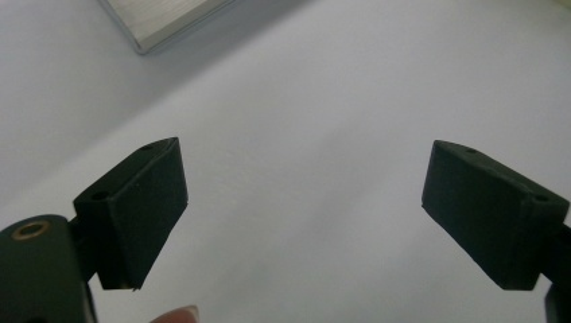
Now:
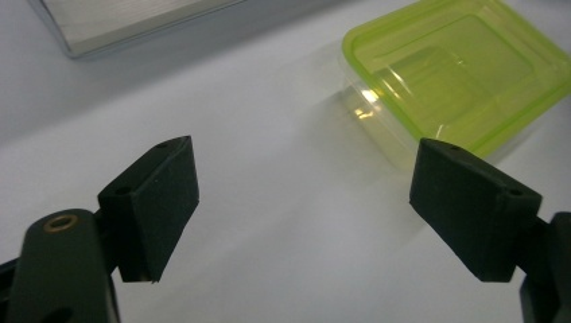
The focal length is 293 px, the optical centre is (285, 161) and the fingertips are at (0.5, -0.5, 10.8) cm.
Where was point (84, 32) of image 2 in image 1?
[148, 29]
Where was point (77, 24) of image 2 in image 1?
[142, 22]
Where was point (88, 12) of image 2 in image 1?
[148, 10]
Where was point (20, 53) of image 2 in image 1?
[102, 57]
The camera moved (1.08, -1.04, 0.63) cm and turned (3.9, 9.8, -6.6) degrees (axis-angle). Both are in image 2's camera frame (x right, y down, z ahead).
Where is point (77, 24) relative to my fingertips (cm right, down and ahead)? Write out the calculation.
Same point in image 1: (142, 22)
Lens distortion: small
Without the rotation = (142, 22) rotated by (-3.9, -9.8, 6.6) degrees = (98, 14)
Disparity in x = 98 − 77 = 21 px
Pixels from centre = 98 − 285 = -187 px
Depth = (focal length × move right − pixels from centre × move ahead) ÷ disparity = (293 × 1.08 − (-187) × 0.63) ÷ 21 = (316.44 − (-117.81)) ÷ 21 = 434.25 ÷ 21 = 20.7 cm
Right of the camera ≈ -14.9 cm
Down from the camera ≈ -9.8 cm
From the fingertips = (right, down, depth) − fingertips = (-14.9, -9.8, 20.7) − (0.5, -0.5, 10.8) = (-15.4, -9.3, 9.9) cm
Between the fingers? no
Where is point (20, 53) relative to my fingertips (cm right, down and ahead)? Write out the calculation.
Same point in image 1: (102, 57)
Lens distortion: small
Without the rotation = (102, 57) rotated by (-3.9, -9.8, 6.6) degrees = (44, 42)
Disparity in x = 44 − 20 = 24 px
Pixels from centre = 44 − 285 = -241 px
Depth = (focal length × move right − pixels from centre × move ahead) ÷ disparity = (293 × 1.08 − (-241) × 0.63) ÷ 24 = (316.44 − (-151.83)) ÷ 24 = 468.27 ÷ 24 = 19.5 cm
Right of the camera ≈ -17.8 cm
Down from the camera ≈ -7.3 cm
From the fingertips = (right, down, depth) − fingertips = (-17.8, -7.3, 19.5) − (0.5, -0.5, 10.8) = (-18.3, -6.8, 8.7) cm
Between the fingers? no
